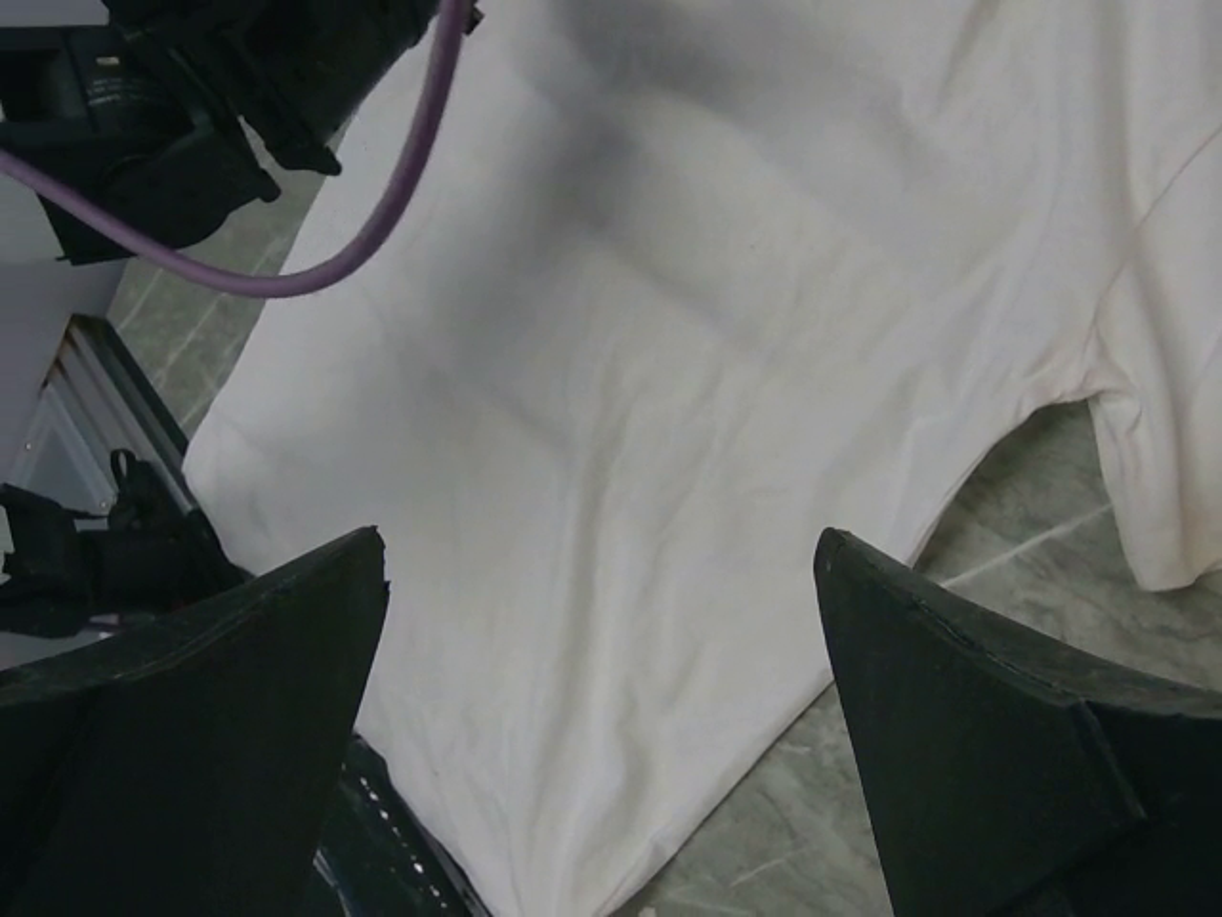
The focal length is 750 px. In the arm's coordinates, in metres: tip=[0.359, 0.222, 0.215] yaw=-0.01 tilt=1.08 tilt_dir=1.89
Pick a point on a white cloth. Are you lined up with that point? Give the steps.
White cloth: at (736, 268)
Where the gripper would land if lowered straight down: (857, 544)
Offset right in the picture ≈ -0.052 m
Offset up in the picture ≈ 0.128 m
Picture right, in the arm's axes = (cos(yaw), sin(yaw)) = (cos(-0.01), sin(-0.01)) = (1.000, -0.010)
Picture up, in the arm's axes = (-sin(yaw), cos(yaw)) = (0.010, 1.000)
Move = offset right · picture right + offset up · picture up = -0.052 · (1.000, -0.010) + 0.128 · (0.010, 1.000) = (-0.051, 0.129) m
New position = tip + move = (0.359, 0.222) + (-0.051, 0.129) = (0.308, 0.351) m
Distance to move = √((-0.051)² + 0.129²) = 0.139 m
Lined up (within 0.02 m)? 0.139 ≥ 0.02, so no
